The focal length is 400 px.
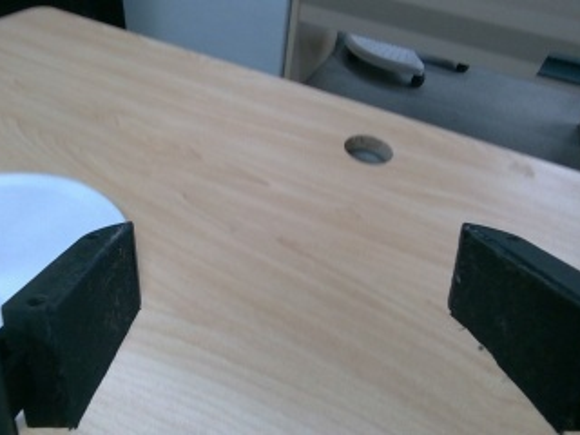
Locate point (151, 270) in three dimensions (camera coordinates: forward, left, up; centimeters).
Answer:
(27.1, 9.8, -3.8)

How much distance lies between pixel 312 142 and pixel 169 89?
0.182 m

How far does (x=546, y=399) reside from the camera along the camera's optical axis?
0.075 m

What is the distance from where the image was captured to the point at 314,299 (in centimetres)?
27.3

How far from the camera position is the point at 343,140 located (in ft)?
1.356

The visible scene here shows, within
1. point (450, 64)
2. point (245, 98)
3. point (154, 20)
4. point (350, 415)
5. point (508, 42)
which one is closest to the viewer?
point (350, 415)

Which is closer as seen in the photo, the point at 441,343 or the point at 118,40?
the point at 441,343

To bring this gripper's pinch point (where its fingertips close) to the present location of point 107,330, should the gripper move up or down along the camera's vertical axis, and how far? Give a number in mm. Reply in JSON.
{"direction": "down", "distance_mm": 17}

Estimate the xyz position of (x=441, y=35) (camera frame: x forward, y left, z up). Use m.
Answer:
(1.254, -0.466, 0.565)

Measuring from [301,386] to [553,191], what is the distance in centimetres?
31.9

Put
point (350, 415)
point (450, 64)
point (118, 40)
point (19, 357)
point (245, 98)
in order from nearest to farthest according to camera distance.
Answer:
point (19, 357) < point (350, 415) < point (245, 98) < point (118, 40) < point (450, 64)

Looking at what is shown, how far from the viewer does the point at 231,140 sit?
391 mm

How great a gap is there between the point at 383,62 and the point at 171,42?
92.7cm

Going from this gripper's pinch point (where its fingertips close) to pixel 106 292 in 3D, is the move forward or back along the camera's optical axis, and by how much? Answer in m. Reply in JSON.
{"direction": "back", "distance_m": 0.035}

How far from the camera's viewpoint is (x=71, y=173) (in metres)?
0.330

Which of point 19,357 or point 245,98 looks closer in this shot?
point 19,357

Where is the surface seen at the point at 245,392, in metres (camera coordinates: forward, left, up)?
(0.223, 0.026, -0.100)

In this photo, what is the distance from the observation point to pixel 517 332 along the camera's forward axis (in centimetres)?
8.1

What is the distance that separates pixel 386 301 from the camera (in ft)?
0.919

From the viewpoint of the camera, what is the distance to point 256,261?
28.9cm

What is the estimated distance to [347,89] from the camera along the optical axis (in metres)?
1.743

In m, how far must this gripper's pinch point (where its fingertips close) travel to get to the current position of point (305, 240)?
0.199

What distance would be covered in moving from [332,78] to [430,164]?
4.968 feet

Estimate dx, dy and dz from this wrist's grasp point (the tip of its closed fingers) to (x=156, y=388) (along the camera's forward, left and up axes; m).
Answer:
(0.104, 0.076, -0.091)

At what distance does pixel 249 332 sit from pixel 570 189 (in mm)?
347

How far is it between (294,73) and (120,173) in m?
1.368

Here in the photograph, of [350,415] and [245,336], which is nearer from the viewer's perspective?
[350,415]
